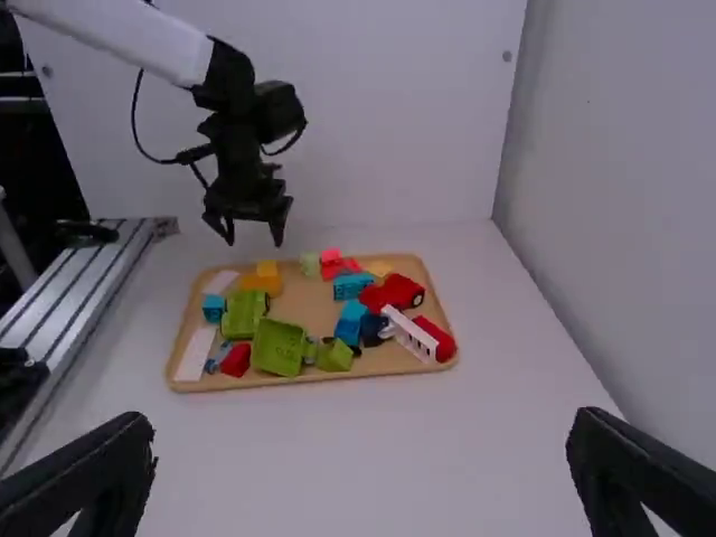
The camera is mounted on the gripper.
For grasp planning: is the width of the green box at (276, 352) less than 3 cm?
No.
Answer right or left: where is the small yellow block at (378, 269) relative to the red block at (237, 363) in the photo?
Right.
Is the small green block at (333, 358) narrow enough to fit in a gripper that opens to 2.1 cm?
No.
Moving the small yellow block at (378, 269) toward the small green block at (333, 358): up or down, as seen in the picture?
Down.
